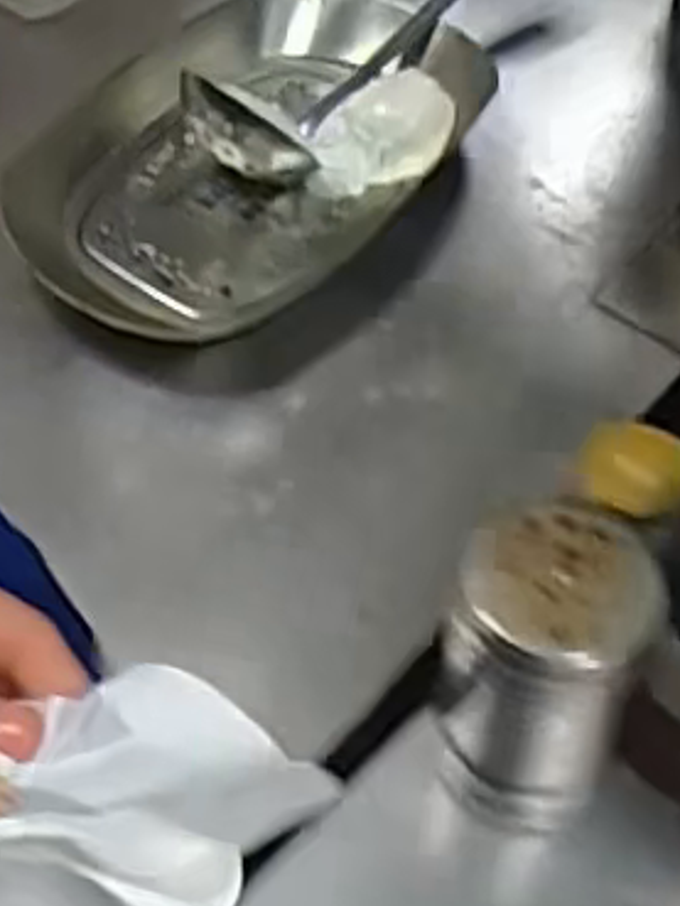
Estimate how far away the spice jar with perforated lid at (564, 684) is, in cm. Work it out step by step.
Endpoints: (605, 510), (478, 812)
True size ≈ 10.8 cm
Size in the image = √((605 - 478)² + (812 - 510)²) = 328 px
Focal length ≈ 1490 px
Depth = focal length · true size / size in the image = 1490 · 10.8 / 328 = 49.1 cm
